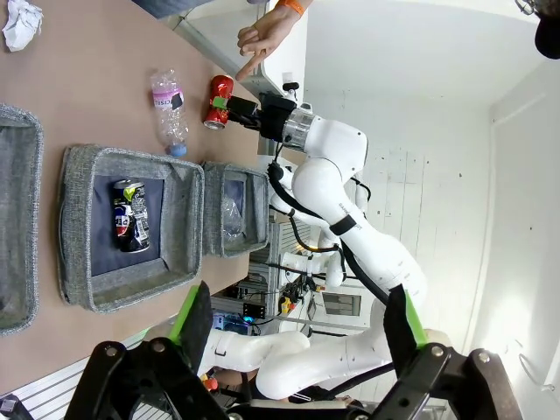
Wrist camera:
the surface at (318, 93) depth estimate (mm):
3645
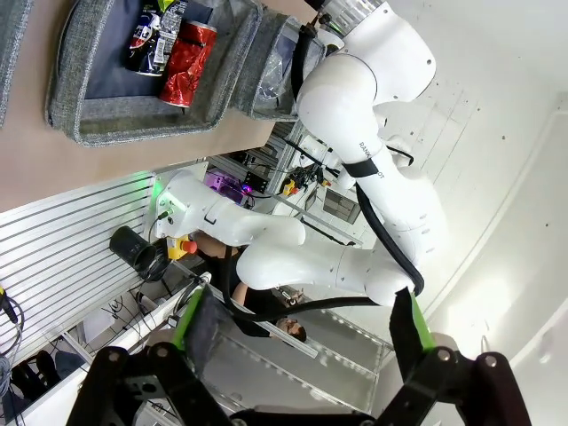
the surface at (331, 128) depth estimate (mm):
390
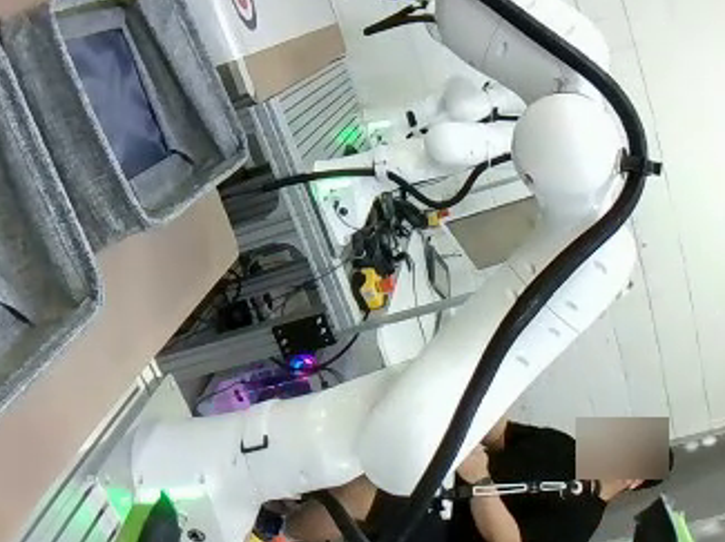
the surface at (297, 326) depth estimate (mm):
2172
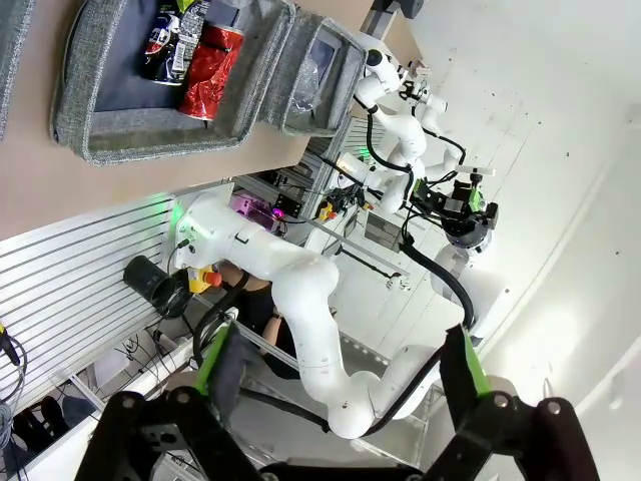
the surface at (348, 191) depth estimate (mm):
2129
